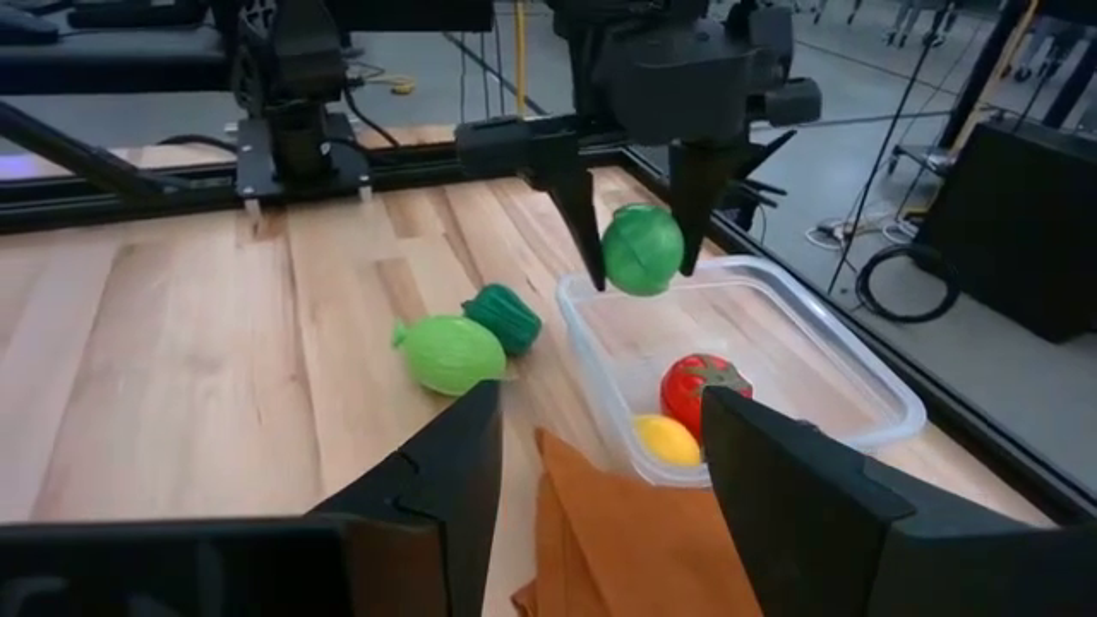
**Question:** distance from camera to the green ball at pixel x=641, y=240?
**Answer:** 0.297 meters

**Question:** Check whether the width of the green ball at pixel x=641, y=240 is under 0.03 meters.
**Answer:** no

